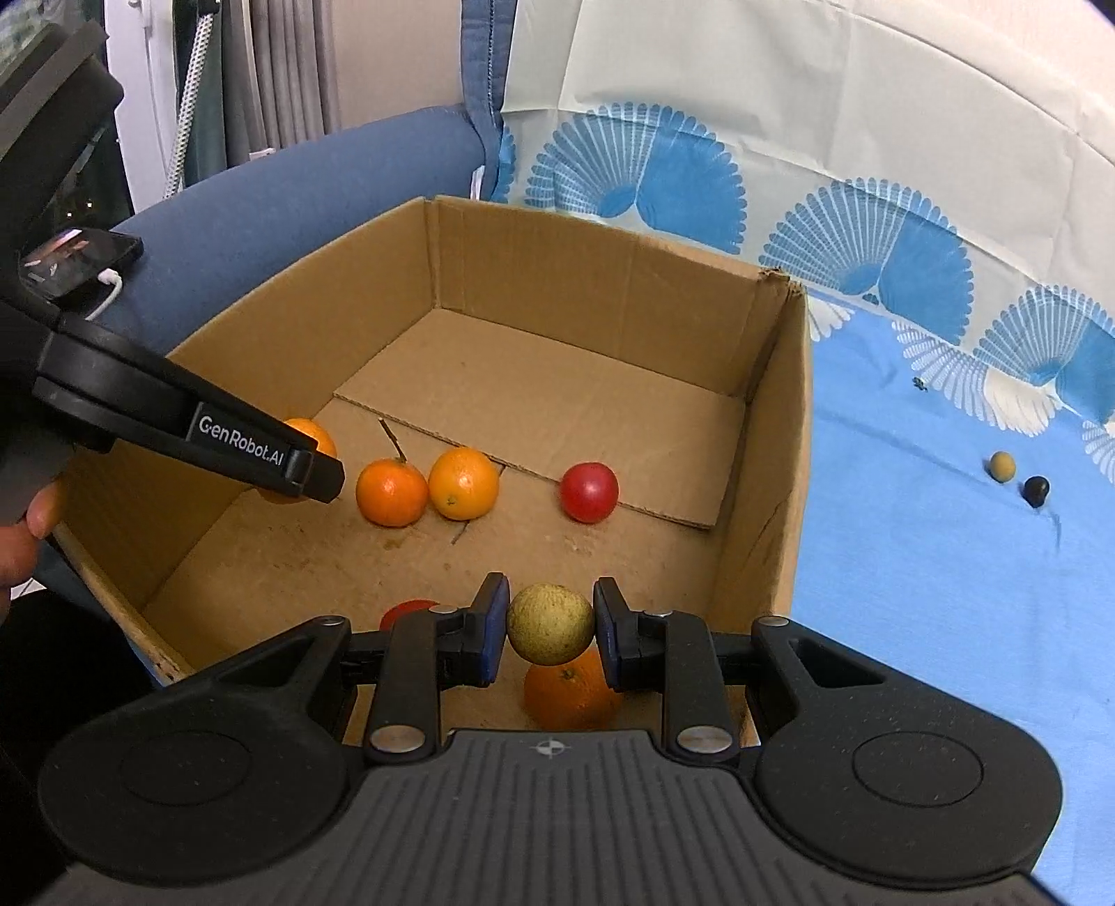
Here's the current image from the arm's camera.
> Passing an item from the spot of the red fruit at (587, 492) to the spot of the tangerine at (390, 492), which image direction does it move: left or right?
left
> Which would be the incorrect pick if the instruction was 'take the one on the right in this view', the tangerine at (390, 492) or the red fruit at (587, 492)?
the tangerine
> After exchanging the positions of the tangerine at (390, 492) and the small yellow-green fruit at (550, 622), would the camera see the small yellow-green fruit at (550, 622) as the nearer of the two?
no
